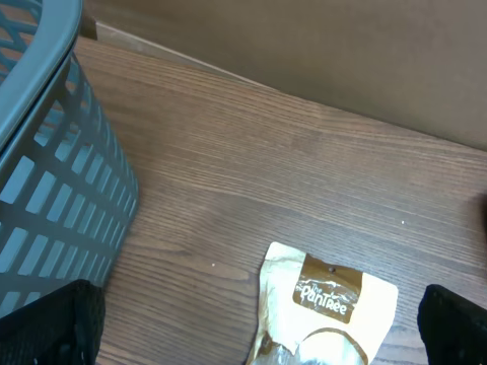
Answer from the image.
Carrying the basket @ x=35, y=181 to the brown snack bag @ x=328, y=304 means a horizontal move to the right in the frame.
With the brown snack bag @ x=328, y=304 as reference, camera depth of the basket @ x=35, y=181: closer.
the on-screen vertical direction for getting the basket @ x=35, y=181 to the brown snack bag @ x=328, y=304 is down
